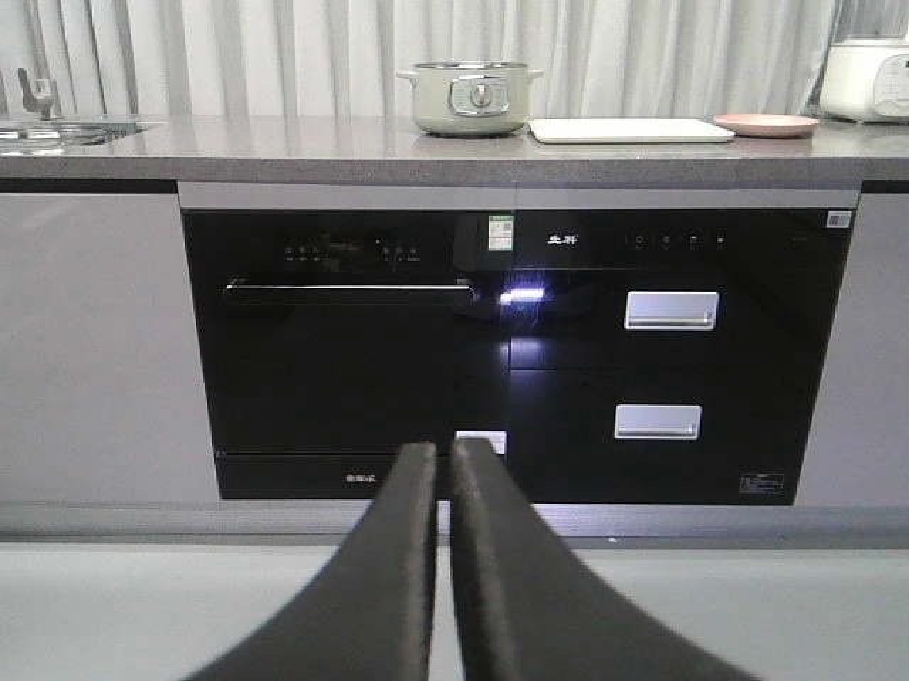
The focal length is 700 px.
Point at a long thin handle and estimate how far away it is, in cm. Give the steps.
Position in the image: (459, 294)
Edges: (223, 292), (477, 294)
Size in pixels = sqrt((477 - 223)**2 + (294 - 292)**2) = 254 px
True size ~ 45.6 cm
Distance from the camera = focal length * true size / size in pixels = 700 * 45.6 / 254 = 125.7 cm
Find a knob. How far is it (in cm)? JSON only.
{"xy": [480, 92], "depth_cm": 134.3}
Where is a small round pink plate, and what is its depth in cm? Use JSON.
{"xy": [756, 128], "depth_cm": 136.7}
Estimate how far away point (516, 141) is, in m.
1.354
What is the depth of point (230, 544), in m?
1.502
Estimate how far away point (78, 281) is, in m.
1.280
